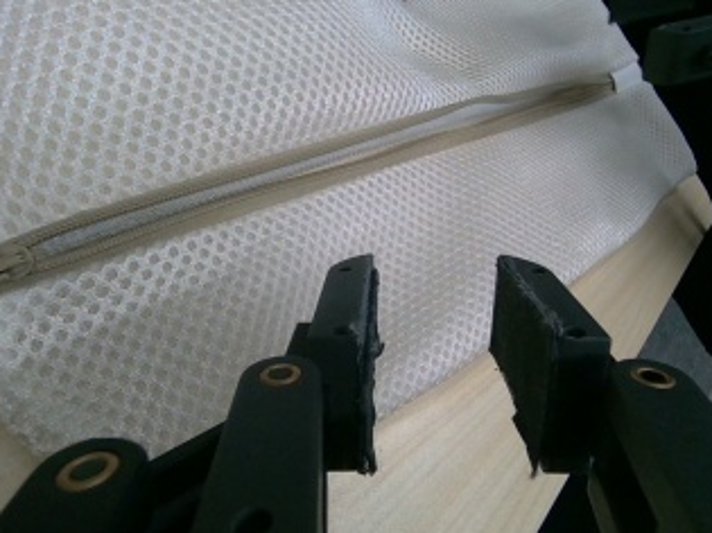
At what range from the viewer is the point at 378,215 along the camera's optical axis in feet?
0.592

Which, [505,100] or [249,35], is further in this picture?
[505,100]

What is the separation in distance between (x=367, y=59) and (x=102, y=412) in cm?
14.8

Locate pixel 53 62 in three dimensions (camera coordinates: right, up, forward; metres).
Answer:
(-0.081, 0.055, 0.137)

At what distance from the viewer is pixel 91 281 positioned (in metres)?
0.128

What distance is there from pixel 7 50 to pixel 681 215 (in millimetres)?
367

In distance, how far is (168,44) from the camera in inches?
5.97

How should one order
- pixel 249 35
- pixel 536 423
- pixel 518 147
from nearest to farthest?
pixel 536 423 < pixel 249 35 < pixel 518 147

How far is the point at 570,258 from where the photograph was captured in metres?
0.233

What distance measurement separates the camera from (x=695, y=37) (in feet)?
0.568

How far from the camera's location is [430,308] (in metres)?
0.180

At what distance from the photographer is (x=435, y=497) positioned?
0.158 metres

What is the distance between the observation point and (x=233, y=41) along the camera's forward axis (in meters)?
0.161

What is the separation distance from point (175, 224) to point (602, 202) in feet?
0.743

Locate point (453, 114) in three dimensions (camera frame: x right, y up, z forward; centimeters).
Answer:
(4.4, 6.8, 21.6)

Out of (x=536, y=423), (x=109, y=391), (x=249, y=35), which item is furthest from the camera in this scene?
(x=249, y=35)

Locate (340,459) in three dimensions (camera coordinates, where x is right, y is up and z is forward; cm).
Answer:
(-0.2, -2.9, 7.4)

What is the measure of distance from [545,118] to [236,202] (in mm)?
189

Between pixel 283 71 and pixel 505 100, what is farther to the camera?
pixel 505 100

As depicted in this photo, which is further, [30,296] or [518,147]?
[518,147]

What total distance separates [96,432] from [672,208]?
350mm

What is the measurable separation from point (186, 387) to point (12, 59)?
96 millimetres

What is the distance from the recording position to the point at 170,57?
151 mm
